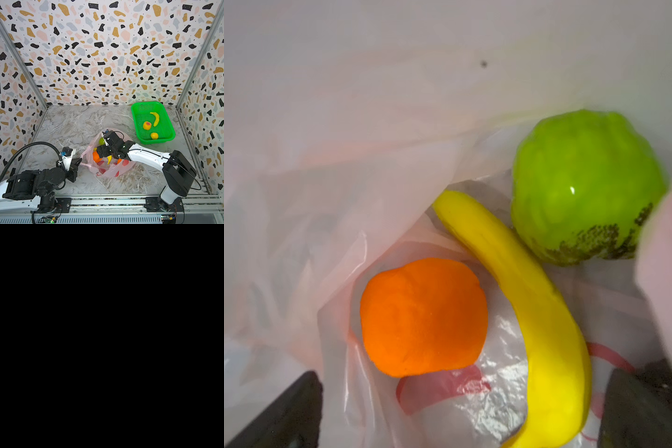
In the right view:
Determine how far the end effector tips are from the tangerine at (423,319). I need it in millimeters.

The tangerine at (423,319) is 62 millimeters away.

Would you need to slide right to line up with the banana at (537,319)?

Yes.

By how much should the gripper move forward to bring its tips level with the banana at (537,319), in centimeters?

Around 6.4 centimeters to go.

